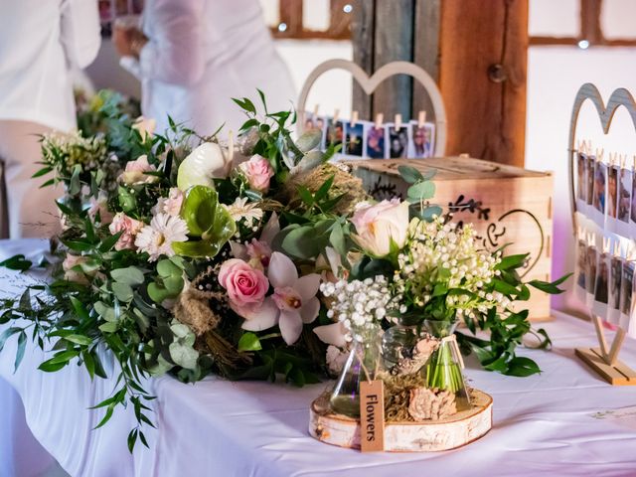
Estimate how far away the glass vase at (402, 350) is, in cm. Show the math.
Edge pixels: (391, 326), (391, 371)
Physical size ≈ 5.2 cm
Apparent size = 371 - 326 = 45 px
Focal length ≈ 1600 px
Distance from the camera = focal length × physical size / apparent size = 1600 × 5.2 / 45 = 184.9 cm
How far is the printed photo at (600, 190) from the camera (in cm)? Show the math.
Edge pixels: (599, 161), (598, 210)
Physical size ≈ 6.6 cm
Apparent size = √((599 - 598)² + (210 - 161)²) = 49 px
Distance from the camera = focal length × physical size / apparent size = 1600 × 6.6 / 49 = 215.5 cm
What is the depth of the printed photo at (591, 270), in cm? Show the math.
Edge pixels: (591, 246), (591, 294)
Physical size ≈ 6.5 cm
Apparent size = 294 - 246 = 48 px
Distance from the camera = focal length × physical size / apparent size = 1600 × 6.5 / 48 = 216.7 cm
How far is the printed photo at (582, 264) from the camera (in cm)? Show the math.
Edge pixels: (582, 240), (581, 288)
Physical size ≈ 6.6 cm
Apparent size = √((582 - 581)² + (288 - 240)²) = 48 px
Distance from the camera = focal length × physical size / apparent size = 1600 × 6.6 / 48 = 220.0 cm
